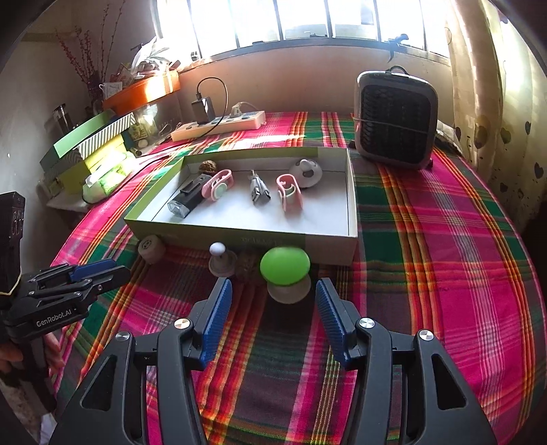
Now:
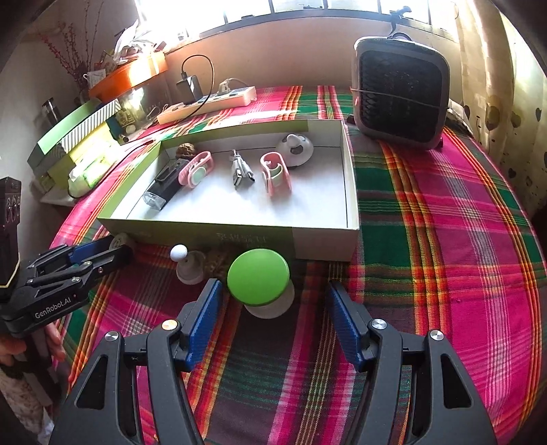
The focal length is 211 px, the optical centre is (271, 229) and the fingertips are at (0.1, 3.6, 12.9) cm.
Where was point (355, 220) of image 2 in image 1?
[355, 230]
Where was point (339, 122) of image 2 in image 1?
[345, 150]
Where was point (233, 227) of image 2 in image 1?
[255, 232]
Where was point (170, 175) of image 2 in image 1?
[195, 187]
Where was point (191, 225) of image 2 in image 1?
[219, 230]
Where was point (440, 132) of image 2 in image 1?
[429, 155]
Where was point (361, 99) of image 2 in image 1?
[362, 127]
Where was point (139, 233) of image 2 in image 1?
[168, 235]
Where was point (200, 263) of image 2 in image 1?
[232, 259]
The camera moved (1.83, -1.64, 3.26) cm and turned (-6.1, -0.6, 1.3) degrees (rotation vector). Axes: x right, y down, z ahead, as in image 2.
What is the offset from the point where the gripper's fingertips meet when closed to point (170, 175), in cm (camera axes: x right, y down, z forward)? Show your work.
Same point in image 1: (195, 187)
Lens distortion: too large to triangulate
Depth by eye ~ 20.9 cm
Right of the camera ~ -11.2 cm
Down from the camera ~ -6.1 cm
From the fingertips = (right, down, depth) - fingertips = (-11.2, -6.1, 20.9) - (0.1, 3.6, 12.9) = (-11.3, -9.7, 8.0) cm
If I closed now, would that point be between the fingertips? no
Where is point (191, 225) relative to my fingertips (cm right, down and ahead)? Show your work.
Same point in image 1: (219, 230)
Lens distortion: too large to triangulate
Depth by eye ~ 13.6 cm
Right of the camera ~ -5.5 cm
Down from the camera ~ -0.3 cm
From the fingertips = (right, down, depth) - fingertips = (-5.5, -0.3, 13.6) - (0.1, 3.6, 12.9) = (-5.6, -3.9, 0.7) cm
If I closed now, would that point be between the fingertips? no
